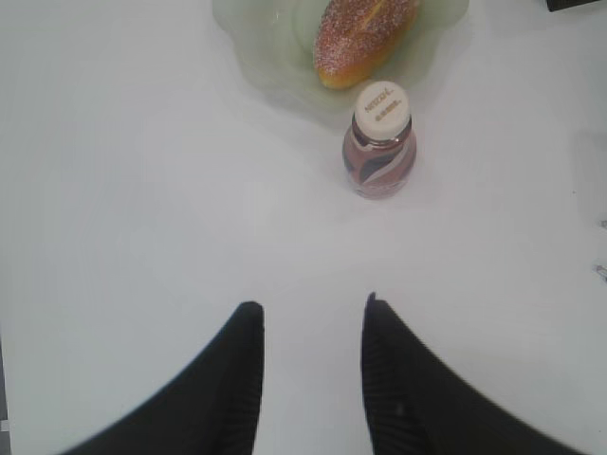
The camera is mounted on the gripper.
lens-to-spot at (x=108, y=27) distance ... 49 cm
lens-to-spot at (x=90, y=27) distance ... 49 cm
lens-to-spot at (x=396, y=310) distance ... 41 cm
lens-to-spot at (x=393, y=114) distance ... 27 cm
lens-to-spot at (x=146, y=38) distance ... 48 cm
